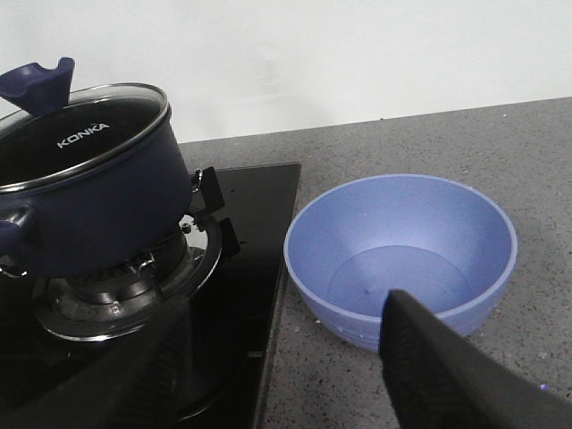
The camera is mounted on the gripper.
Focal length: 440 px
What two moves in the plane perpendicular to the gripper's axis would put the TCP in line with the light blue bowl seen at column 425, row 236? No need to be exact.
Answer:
Right 0.12 metres, then down 0.08 metres
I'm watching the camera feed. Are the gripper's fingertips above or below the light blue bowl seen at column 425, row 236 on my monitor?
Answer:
Below
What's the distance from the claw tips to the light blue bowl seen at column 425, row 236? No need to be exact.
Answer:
Roughly 0.28 metres
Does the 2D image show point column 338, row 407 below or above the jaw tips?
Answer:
Below
